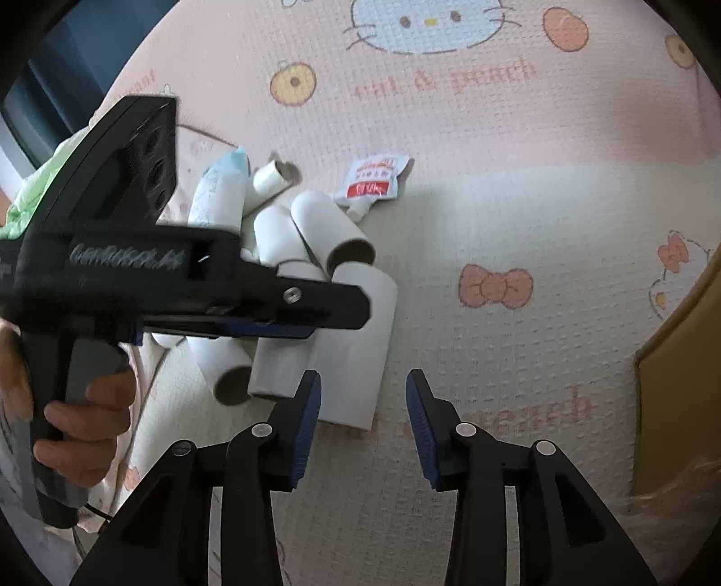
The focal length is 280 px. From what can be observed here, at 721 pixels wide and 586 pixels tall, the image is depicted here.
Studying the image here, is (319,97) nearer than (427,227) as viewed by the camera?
No

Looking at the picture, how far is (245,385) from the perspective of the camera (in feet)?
0.66

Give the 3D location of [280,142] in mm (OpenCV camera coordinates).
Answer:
(-112, -223, 323)

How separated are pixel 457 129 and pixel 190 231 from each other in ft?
0.94

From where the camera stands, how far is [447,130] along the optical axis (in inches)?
9.81

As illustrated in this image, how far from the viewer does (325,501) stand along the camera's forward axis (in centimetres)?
14.1

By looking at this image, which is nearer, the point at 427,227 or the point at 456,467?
the point at 456,467

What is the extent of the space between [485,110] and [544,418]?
0.954ft

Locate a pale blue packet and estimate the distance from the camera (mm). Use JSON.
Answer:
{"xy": [221, 194], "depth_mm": 290}

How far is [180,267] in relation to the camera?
0.247 feet

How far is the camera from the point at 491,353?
0.508ft

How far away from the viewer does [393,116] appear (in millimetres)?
260

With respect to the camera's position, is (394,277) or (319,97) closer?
(394,277)

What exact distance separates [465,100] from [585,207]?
6.55 inches

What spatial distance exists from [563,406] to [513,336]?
5.5 centimetres

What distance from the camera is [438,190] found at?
9.64 inches

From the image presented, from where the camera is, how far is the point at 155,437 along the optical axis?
0.719 feet

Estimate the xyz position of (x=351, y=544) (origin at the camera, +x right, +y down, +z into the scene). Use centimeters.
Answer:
(-0.7, 14.1, 12.0)
